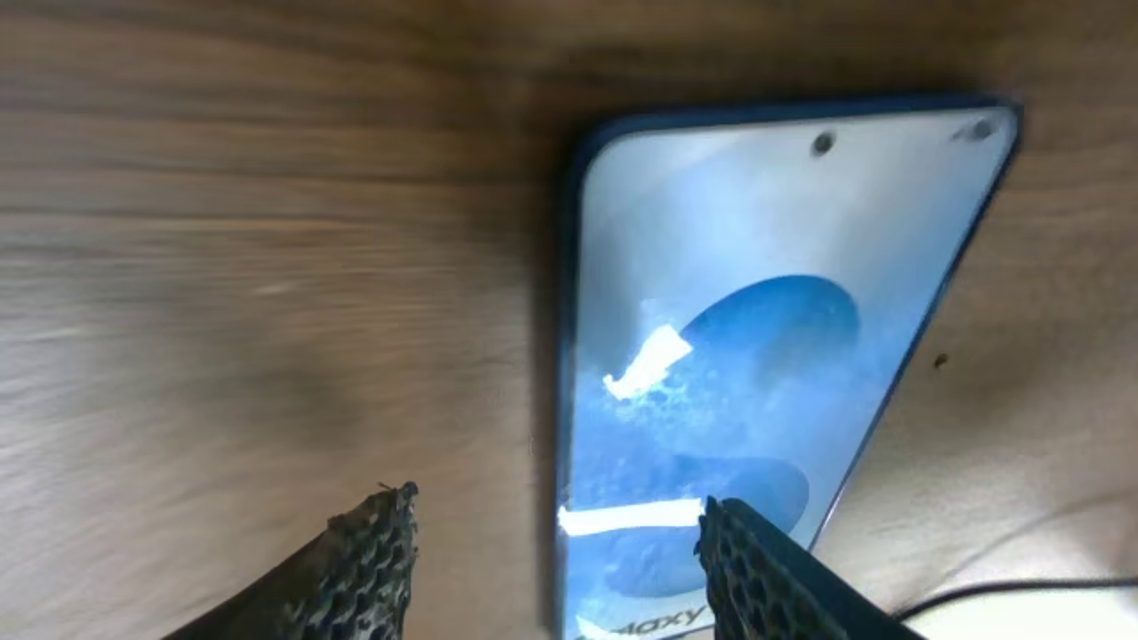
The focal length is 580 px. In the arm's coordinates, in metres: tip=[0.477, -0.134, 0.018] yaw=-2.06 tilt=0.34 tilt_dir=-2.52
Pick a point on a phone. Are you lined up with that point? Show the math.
Phone: pixel (769, 223)
Going straight down, the gripper lands at: (527, 420)
Error right in the image: about 0.037 m
Error up in the image: about 0.043 m
Image right, in the arm's axes = (cos(yaw), sin(yaw)) = (cos(-2.06), sin(-2.06)) = (-0.470, -0.883)
Image up, in the arm's axes = (-sin(yaw), cos(yaw)) = (0.883, -0.470)
Move = error right * image right + error up * image up = 0.037 * (-0.470, -0.883) + 0.043 * (0.883, -0.470) = (0.021, -0.053) m
Goal = tip + move = (0.477, -0.134) + (0.021, -0.053) = (0.498, -0.187) m
Length of the move = sqrt(0.021^2 + (-0.053)^2) = 0.057 m
Lined up (within 0.02 m)? 0.057 >= 0.02, so no
